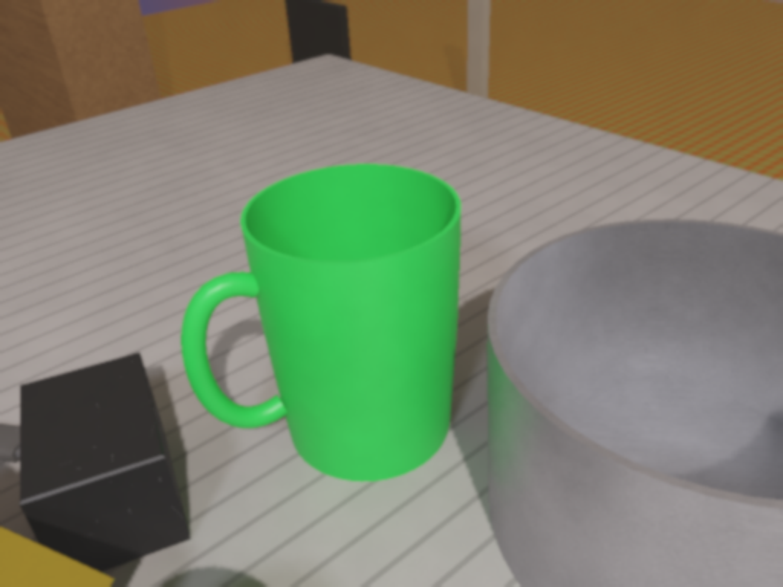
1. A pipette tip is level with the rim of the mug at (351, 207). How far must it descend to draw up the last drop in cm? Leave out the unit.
10.9
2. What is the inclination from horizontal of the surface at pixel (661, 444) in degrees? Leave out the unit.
0
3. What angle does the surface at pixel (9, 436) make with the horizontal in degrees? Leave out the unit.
1
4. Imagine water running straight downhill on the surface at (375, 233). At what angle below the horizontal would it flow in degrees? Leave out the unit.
88
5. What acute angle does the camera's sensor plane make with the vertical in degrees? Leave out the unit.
33
